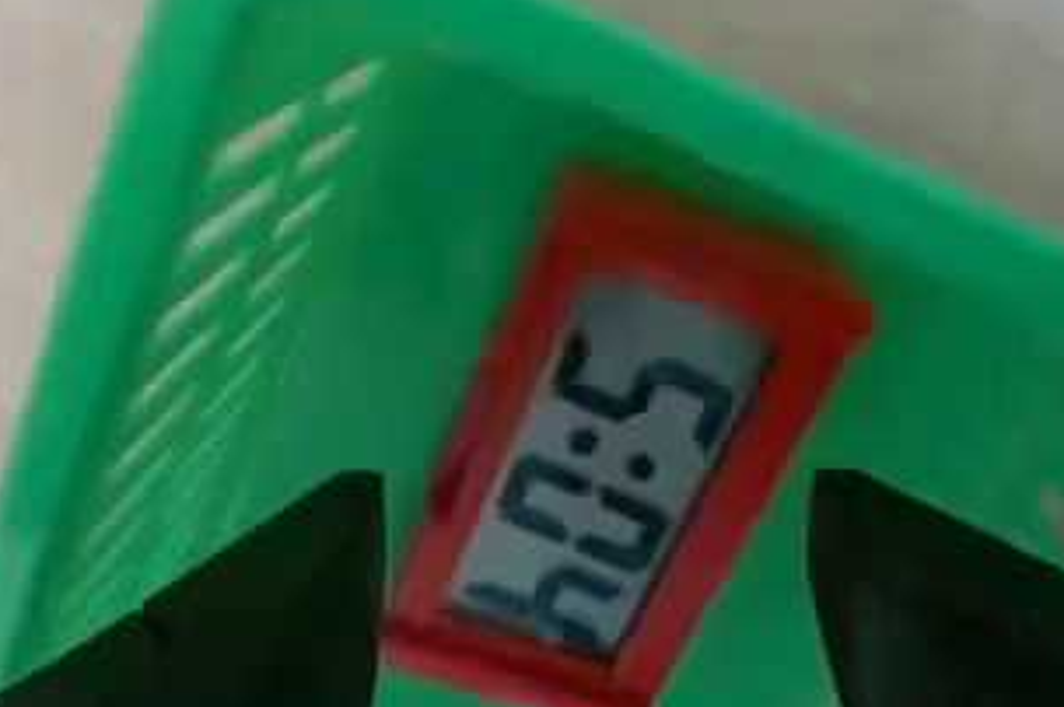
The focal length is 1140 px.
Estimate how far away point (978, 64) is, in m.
0.125
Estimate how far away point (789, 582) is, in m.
0.154
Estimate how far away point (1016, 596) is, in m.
0.077
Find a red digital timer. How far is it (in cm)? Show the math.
Location: (684, 327)
Endpoints: (470, 395), (754, 524)
Size in the image = √((754 − 470)² + (524 − 395)²) = 312 px
True size ≈ 3.5 cm
Depth = focal length × true size ÷ size in the image = 1140 × 3.5 ÷ 312 = 12.8 cm
